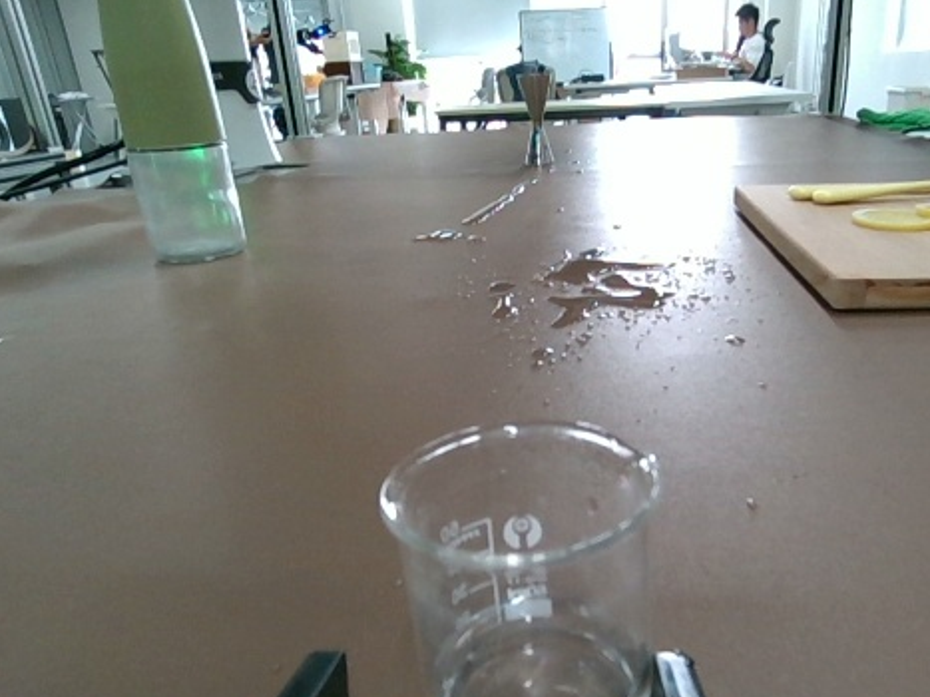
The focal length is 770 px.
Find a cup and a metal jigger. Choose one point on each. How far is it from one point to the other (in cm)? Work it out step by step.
Cup: at (516, 524), depth ≈ 16.4 cm
Metal jigger: at (534, 86), depth ≈ 100.9 cm
Gap across the image ≈ 44.9 cm
Depth gap = 100.9 − 16.4 = 84.5 cm
Total distance = √(gap across the image² + depth gap²) = √(44.9² + 84.5²) = 95.7 cm
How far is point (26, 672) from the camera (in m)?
0.180
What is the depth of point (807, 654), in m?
0.174
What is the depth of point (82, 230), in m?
0.734
